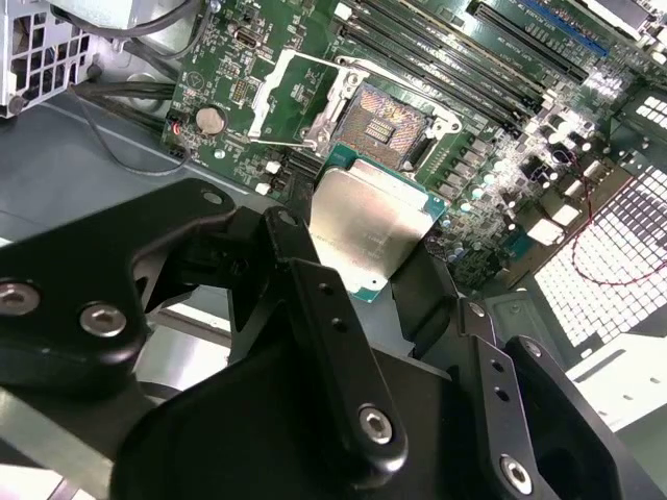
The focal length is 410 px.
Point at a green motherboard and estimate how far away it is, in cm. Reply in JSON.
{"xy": [475, 101], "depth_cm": 28.8}
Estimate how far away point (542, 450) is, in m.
0.098
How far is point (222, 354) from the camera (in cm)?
43.2
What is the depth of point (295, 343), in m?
0.080
